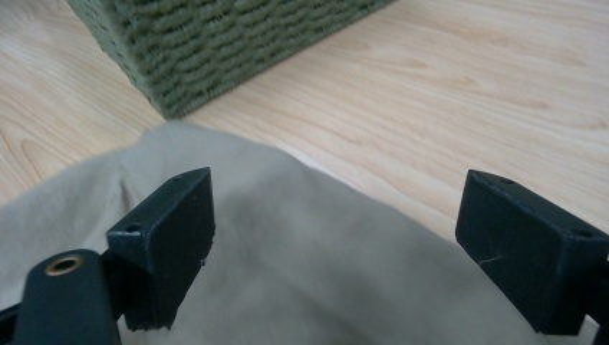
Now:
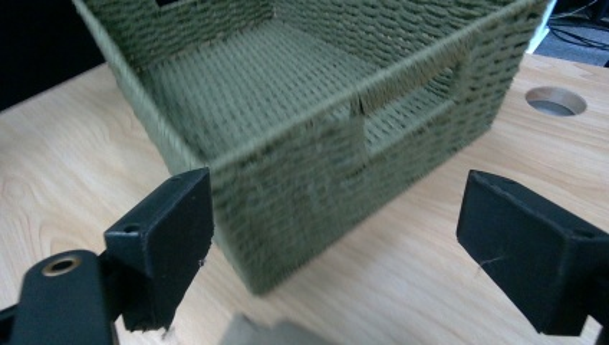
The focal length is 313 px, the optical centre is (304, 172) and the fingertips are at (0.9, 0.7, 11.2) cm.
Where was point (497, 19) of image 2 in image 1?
out of view
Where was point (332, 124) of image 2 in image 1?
out of view
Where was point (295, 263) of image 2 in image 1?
[203, 92]
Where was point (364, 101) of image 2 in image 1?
out of view
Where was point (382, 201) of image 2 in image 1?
[292, 49]
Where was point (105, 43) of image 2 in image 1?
out of view
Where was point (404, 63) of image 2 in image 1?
out of view
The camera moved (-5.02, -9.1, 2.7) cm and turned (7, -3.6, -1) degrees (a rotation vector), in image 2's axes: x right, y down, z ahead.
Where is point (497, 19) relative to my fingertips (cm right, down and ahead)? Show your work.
Match in image 1: out of view, so can't triangulate
Depth by eye: about 19.0 cm
Right of the camera: about 11.9 cm
Down from the camera: about -9.4 cm
From the fingertips = (right, down, depth) - fingertips = (11.9, -9.4, 19.0) - (0.9, 0.7, 11.2) = (11.0, -10.1, 7.8) cm
Is that point where the fingertips would close? no
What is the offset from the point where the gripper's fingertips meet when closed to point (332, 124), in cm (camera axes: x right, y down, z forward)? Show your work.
Match in image 1: out of view, so can't triangulate
Depth by eye: about 15.0 cm
Right of the camera = (x - centre x) * depth / focal length = (332 - 304) * 15.0 / 313 = 1.3 cm
Down from the camera = (y - centre y) * depth / focal length = (124 - 172) * 15.0 / 313 = -2.3 cm
From the fingertips = (right, down, depth) - fingertips = (1.3, -2.3, 15.0) - (0.9, 0.7, 11.2) = (0.4, -3.0, 3.8) cm
Is that point where the fingertips would close? no
